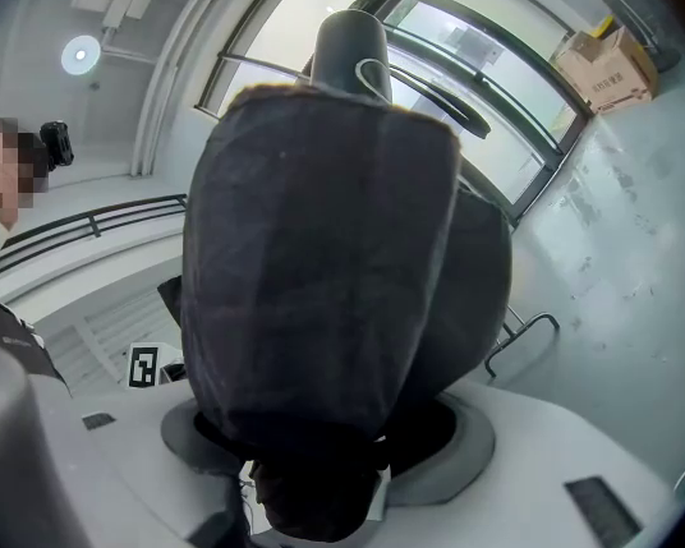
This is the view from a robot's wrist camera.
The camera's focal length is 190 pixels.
extra depth of pixel (197,125) over pixel (205,235)	6.4ft
dist pixel (203,244) to pixel (197,125)	12.0ft
camera depth of pixel (484,159)	5.0ft
depth of pixel (179,194)	7.8ft
deeper of pixel (203,244) and pixel (156,245)	pixel (156,245)
